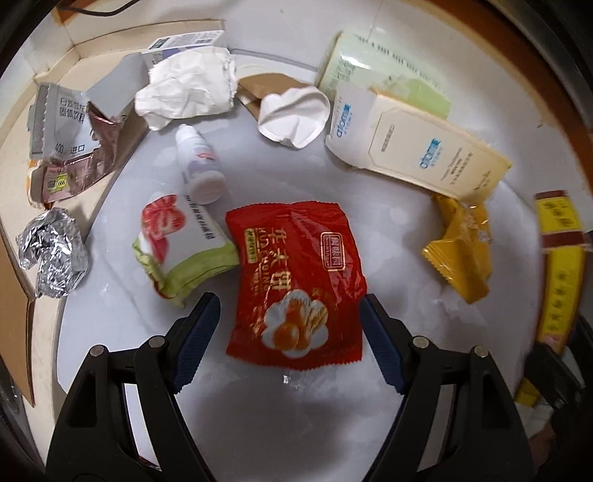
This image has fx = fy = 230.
**Question:** Can you estimate how far the point at (320,289) is from the small white bottle at (200,163)?
**Answer:** 9.8 centimeters.

**Question:** Is the point at (297,191) more distant from the camera than 6.8 centimeters? Answer yes or no.
**Answer:** Yes.

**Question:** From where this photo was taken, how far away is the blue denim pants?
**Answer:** The camera can't see the blue denim pants from here.

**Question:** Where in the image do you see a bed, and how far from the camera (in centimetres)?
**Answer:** This photo doesn't show any bed.

**Question:** Quick one: depth of the point at (402,83)?
**Answer:** 11.8 centimeters.

**Question:** Camera-to-red snack wrapper range?
**Answer:** 11.5 centimeters.

**Question:** What's the straight distance from the cream carton at (415,148) over to the point at (283,227)?
**Answer:** 9.7 centimeters.

